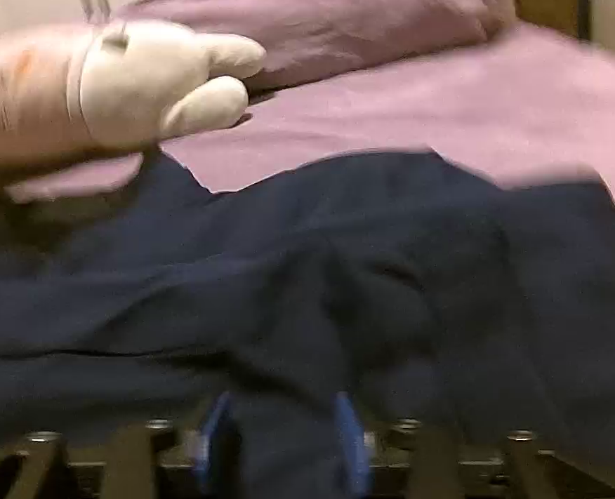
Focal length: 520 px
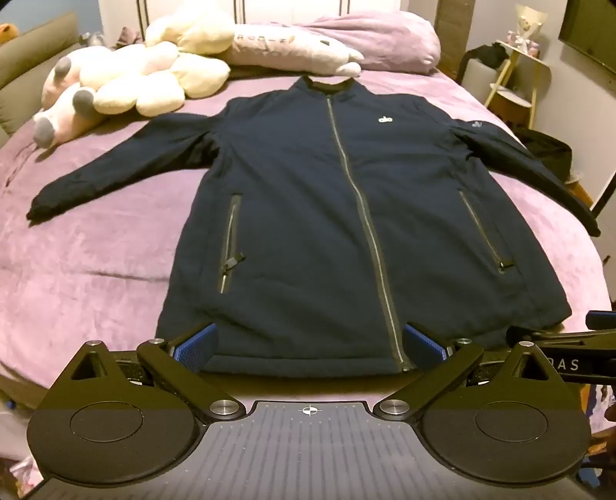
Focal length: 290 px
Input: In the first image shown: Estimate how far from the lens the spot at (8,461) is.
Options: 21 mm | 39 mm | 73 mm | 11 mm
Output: 73 mm
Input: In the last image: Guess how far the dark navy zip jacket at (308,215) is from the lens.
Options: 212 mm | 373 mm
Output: 373 mm
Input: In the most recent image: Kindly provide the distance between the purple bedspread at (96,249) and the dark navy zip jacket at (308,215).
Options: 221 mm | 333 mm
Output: 333 mm
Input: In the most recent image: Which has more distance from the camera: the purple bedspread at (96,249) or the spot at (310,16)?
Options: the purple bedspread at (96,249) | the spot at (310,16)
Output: the spot at (310,16)
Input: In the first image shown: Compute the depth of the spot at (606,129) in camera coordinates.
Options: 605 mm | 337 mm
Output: 337 mm
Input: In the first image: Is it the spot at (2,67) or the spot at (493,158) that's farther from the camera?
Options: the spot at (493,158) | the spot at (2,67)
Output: the spot at (2,67)
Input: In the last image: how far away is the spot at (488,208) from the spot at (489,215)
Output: 18 mm
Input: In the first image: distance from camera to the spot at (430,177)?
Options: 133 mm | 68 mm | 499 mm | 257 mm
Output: 257 mm
